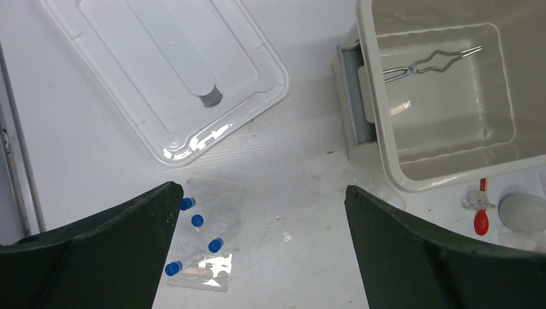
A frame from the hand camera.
what's the forward distance to the white lid from the fingertips along the tool axis
Use centimetres. Leave out the unit. Answer: 26.4
On which side, left or right, of the fingers is the white lid? Answer: left
